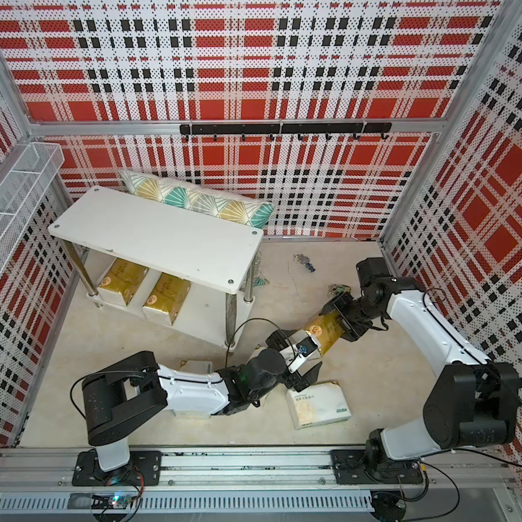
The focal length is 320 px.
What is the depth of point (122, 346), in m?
0.95
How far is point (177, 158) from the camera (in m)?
1.02
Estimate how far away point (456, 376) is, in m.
0.43
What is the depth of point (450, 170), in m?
0.93
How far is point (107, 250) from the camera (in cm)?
74.3
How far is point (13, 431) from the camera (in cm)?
85.1
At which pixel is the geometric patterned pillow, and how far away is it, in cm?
(250, 212), 78.3 cm
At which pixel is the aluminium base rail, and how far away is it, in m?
(91, 486), 0.727 m
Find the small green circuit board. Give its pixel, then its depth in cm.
(99, 501), 73.3 cm
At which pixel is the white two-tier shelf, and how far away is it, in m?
(193, 272), 0.694 m
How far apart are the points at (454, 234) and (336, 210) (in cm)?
39.1
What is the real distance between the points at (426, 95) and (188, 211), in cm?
72.1
